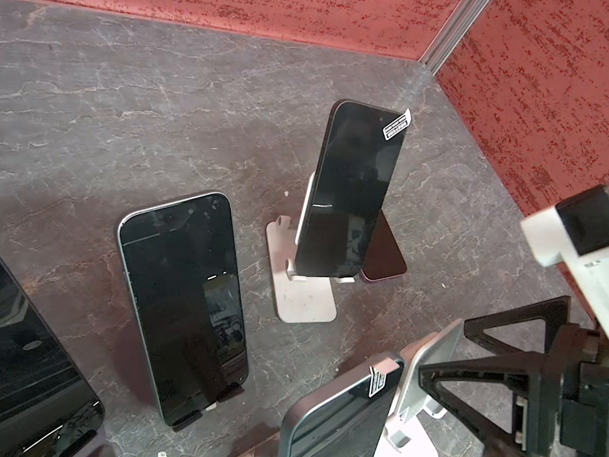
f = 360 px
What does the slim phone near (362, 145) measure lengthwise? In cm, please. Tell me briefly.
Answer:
The real-world length of the slim phone near (362, 145) comes to approximately 14.4 centimeters.
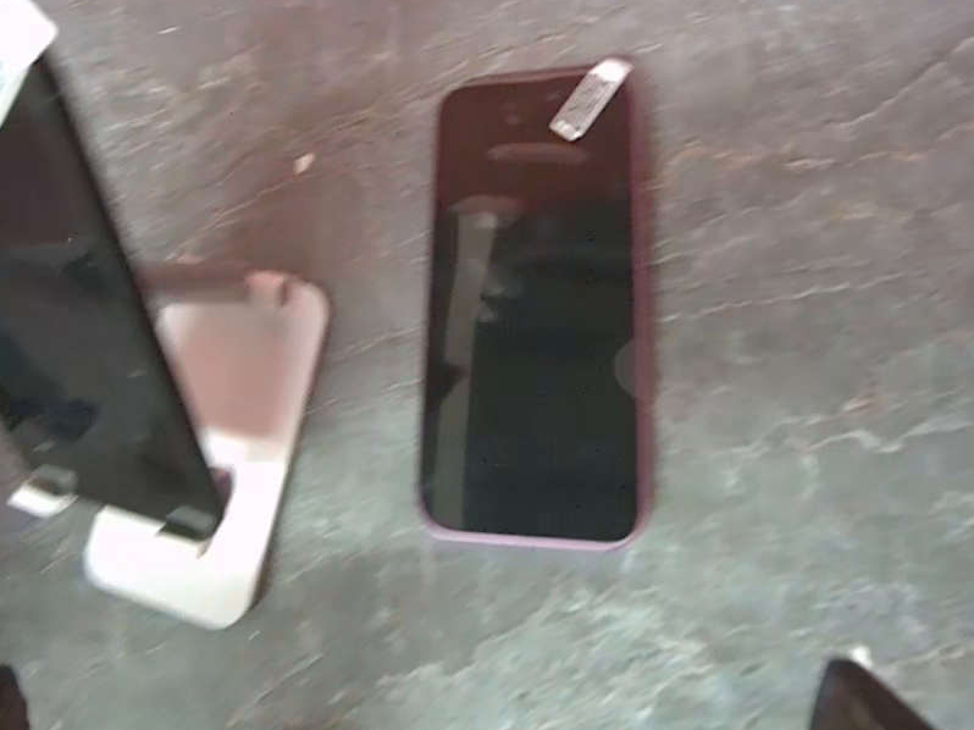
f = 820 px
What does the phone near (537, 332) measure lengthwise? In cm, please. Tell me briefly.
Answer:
The real-world length of the phone near (537, 332) comes to approximately 14.8 centimeters.
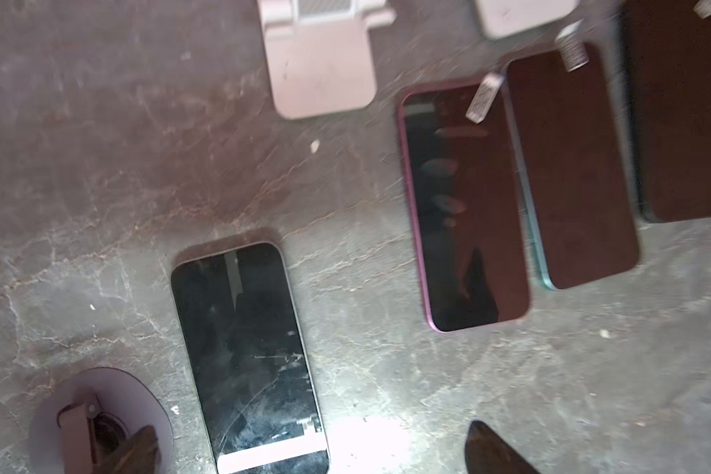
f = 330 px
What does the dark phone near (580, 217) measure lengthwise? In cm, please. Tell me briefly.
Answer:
The real-world length of the dark phone near (580, 217) comes to approximately 14.4 centimeters.
